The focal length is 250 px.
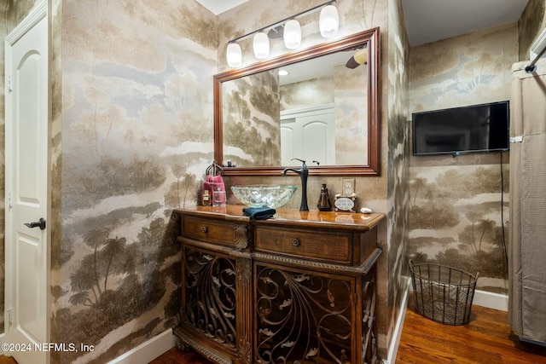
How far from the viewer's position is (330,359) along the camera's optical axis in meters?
1.57

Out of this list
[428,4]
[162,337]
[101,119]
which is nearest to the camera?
[101,119]

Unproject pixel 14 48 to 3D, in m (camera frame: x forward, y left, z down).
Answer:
(1.78, 1.80, -0.94)

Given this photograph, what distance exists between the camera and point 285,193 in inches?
64.6

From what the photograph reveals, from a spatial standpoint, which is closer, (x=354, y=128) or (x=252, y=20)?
(x=354, y=128)

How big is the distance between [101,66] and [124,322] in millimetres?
1554

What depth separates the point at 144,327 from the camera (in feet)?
5.53

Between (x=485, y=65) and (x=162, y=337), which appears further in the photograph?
(x=485, y=65)

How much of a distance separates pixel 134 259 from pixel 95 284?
0.77ft

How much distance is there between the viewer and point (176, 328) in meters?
1.80

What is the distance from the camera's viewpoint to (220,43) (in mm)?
2238

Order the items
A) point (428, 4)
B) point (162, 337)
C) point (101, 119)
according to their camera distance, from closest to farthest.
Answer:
1. point (101, 119)
2. point (162, 337)
3. point (428, 4)

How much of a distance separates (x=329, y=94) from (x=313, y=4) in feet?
2.11

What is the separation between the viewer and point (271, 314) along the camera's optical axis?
1.93 meters

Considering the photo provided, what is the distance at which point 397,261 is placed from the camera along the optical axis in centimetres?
186

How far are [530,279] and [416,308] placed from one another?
0.87 metres

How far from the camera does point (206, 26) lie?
84.5 inches

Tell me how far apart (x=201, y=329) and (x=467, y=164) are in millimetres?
2745

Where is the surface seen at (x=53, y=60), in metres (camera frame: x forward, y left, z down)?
(1.38, 1.20, -0.66)

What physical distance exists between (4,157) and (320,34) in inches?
95.3

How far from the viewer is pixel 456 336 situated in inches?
76.7

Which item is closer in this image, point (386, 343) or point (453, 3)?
point (386, 343)

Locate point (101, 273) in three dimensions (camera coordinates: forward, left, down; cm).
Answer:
(148, 100, 53)
